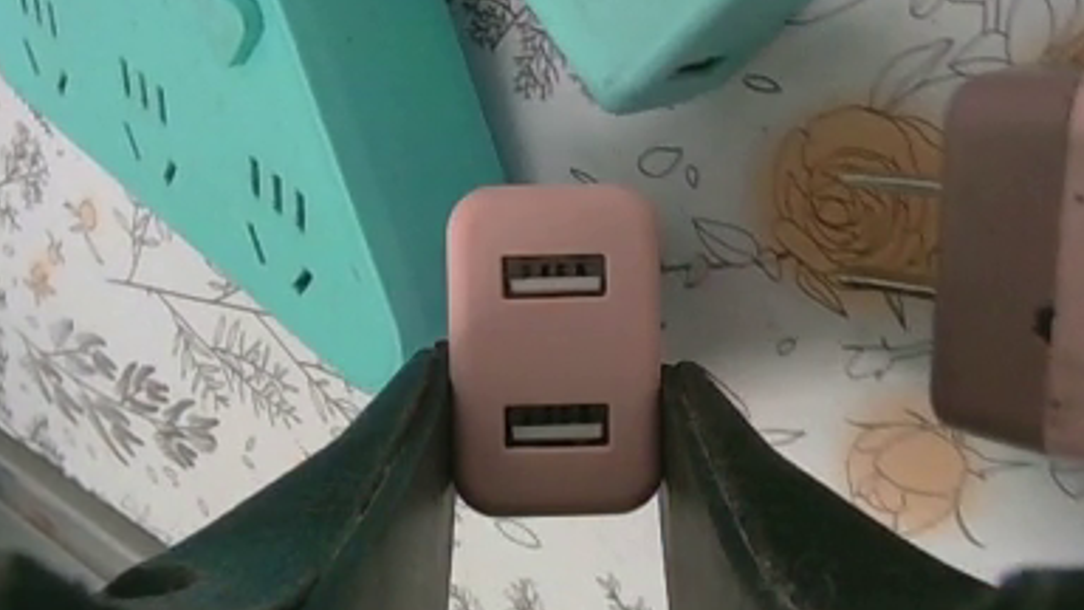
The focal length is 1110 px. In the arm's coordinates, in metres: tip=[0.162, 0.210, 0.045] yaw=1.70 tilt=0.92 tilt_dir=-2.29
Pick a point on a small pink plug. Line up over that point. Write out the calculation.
Small pink plug: at (554, 345)
Going straight down, the gripper lands at: (713, 325)
Offset right in the image ~ 0.008 m (measured in the arm's xy plane; from this camera angle, the point appears left of the landing spot)
Offset up in the image ~ 0.010 m
Image right, in the arm's axes = (cos(yaw), sin(yaw)) = (cos(1.70), sin(1.70)) = (-0.129, 0.992)
Image up, in the arm's axes = (-sin(yaw), cos(yaw)) = (-0.992, -0.129)
Move = offset right * image right + offset up * image up = 0.008 * (-0.129, 0.992) + 0.010 * (-0.992, -0.129) = (-0.011, 0.007) m
Goal = tip + move = (0.162, 0.210) + (-0.011, 0.007) = (0.151, 0.217) m
Length of the move = sqrt((-0.011)**2 + 0.007**2) = 0.013 m
Lined up to begin with (within 0.02 m)? 0.013 < 0.02, so yes
